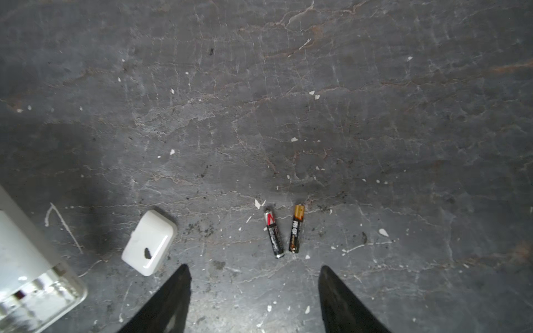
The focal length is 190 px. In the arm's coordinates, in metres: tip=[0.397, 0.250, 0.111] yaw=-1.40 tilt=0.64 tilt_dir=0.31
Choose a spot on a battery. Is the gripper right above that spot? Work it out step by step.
Battery: at (273, 230)
Going straight down, the gripper lands at: (262, 236)
Error right in the picture ≈ 0.010 m
Error up in the picture ≈ 0.006 m
Picture right, in the arm's axes = (cos(yaw), sin(yaw)) = (cos(-1.40), sin(-1.40)) = (0.170, -0.985)
Picture up, in the arm's axes = (-sin(yaw), cos(yaw)) = (0.985, 0.170)
Move = error right × picture right + error up × picture up = 0.010 × (0.170, -0.985) + 0.006 × (0.985, 0.170) = (0.008, -0.009) m
Target = tip + move = (0.397, 0.250) + (0.008, -0.009) = (0.405, 0.241) m
Length of the move = √(0.008² + (-0.009)²) = 0.012 m
Lined up (within 0.02 m)? 0.012 < 0.02, so yes
